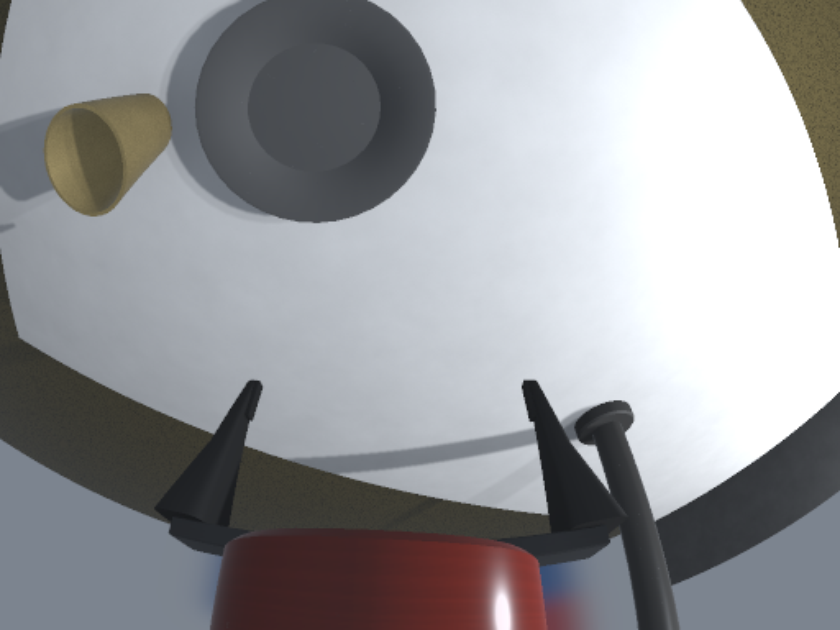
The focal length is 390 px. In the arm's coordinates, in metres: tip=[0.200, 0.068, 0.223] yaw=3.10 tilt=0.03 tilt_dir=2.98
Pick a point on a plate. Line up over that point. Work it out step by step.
Plate: pixel (315, 107)
Where the gripper would land: (395, 185)
Offset right in the picture ≈ -0.054 m
Offset up in the picture ≈ 0.059 m
Picture right, in the arm's axes = (cos(yaw), sin(yaw)) = (cos(3.10), sin(3.10)) = (-0.999, 0.042)
Picture up, in the arm's axes = (-sin(yaw), cos(yaw)) = (-0.042, -0.999)
Move = offset right · picture right + offset up · picture up = -0.054 · (-0.999, 0.042) + 0.059 · (-0.042, -0.999) = (0.051, -0.061) m
Target = tip + move = (0.200, 0.068) + (0.051, -0.061) = (0.251, 0.007) m
Length of the move = √(0.051² + (-0.061)²) = 0.080 m
Lined up to begin with (within 0.02 m)? 0.080 ≥ 0.02, so no
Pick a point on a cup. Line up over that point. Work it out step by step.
Cup: pixel (95, 150)
Where the gripper would land: (395, 185)
Offset right in the picture ≈ -0.231 m
Offset up in the picture ≈ 0.066 m
Picture right, in the arm's axes = (cos(yaw), sin(yaw)) = (cos(3.10), sin(3.10)) = (-0.999, 0.042)
Picture up, in the arm's axes = (-sin(yaw), cos(yaw)) = (-0.042, -0.999)
Move = offset right · picture right + offset up · picture up = -0.231 · (-0.999, 0.042) + 0.066 · (-0.042, -0.999) = (0.228, -0.076) m
Target = tip + move = (0.200, 0.068) + (0.228, -0.076) = (0.428, -0.008) m
Length of the move = √(0.228² + (-0.076)²) = 0.240 m
Lined up to begin with (within 0.02 m)? 0.240 ≥ 0.02, so no
